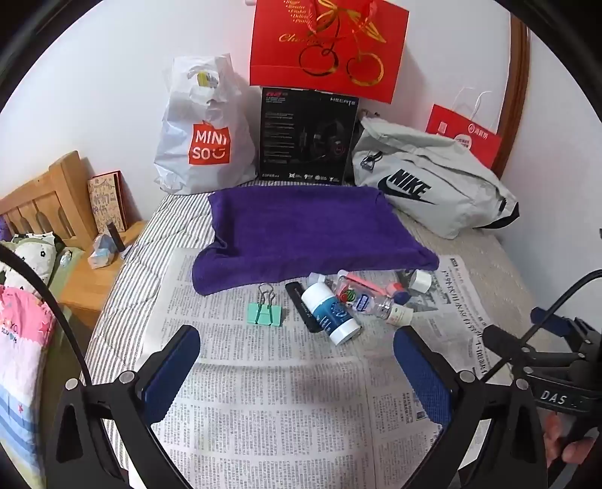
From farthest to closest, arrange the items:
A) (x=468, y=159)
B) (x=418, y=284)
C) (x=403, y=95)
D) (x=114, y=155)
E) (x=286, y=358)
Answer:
1. (x=114, y=155)
2. (x=403, y=95)
3. (x=468, y=159)
4. (x=418, y=284)
5. (x=286, y=358)

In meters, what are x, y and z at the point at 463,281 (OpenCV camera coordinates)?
(0.310, 0.038, 0.351)

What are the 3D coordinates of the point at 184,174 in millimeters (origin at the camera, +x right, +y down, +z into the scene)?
(-240, -185, 424)

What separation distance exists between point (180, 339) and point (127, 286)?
0.971 feet

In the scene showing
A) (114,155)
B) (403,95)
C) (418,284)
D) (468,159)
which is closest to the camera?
(418,284)

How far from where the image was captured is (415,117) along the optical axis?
0.487m

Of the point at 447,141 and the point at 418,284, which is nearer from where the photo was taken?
the point at 418,284

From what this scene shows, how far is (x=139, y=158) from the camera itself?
21.16 inches

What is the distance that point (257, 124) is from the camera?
0.457m

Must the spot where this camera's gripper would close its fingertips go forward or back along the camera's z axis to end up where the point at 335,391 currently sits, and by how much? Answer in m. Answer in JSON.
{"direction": "forward", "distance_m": 0.088}

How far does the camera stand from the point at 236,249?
1.172 ft

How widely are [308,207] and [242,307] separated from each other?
252 mm

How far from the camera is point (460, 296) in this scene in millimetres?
331

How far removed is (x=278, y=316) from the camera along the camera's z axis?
27.8 centimetres

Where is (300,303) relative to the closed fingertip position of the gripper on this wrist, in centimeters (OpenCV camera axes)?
(0.5, 1.9, 16.4)

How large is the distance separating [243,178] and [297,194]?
145 mm

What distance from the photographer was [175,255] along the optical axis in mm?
342

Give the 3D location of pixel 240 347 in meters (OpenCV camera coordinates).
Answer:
(-0.066, 0.100, 0.251)

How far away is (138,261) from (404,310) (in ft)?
1.389

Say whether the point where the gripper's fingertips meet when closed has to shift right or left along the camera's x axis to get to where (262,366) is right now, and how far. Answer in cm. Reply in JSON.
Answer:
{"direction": "left", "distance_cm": 3.8}

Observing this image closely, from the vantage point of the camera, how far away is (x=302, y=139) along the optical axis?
1.518 feet

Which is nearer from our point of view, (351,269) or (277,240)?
(351,269)

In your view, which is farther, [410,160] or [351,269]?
[410,160]

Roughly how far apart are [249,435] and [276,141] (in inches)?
20.66

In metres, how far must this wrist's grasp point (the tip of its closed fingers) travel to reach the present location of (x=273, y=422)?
0.143

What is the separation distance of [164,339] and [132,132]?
0.622m

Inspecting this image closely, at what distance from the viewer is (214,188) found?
47.3cm
